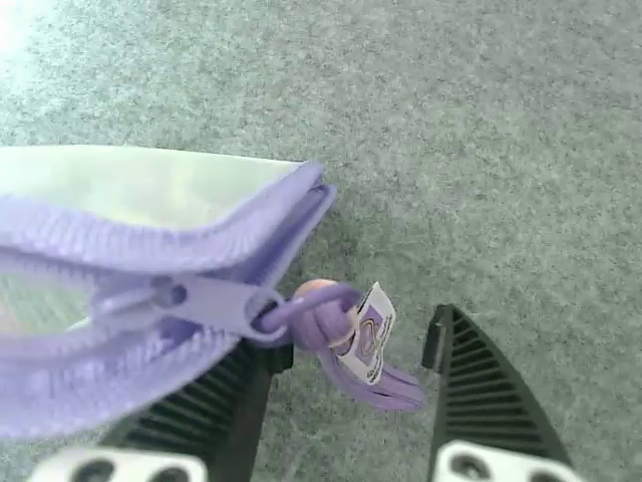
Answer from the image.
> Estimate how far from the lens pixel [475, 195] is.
26.0 cm
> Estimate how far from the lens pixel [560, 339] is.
22.9 cm
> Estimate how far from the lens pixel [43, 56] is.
30.7 cm
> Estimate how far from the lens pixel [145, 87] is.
29.5 cm
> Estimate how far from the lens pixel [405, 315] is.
23.6 cm
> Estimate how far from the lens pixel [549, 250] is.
24.7 cm
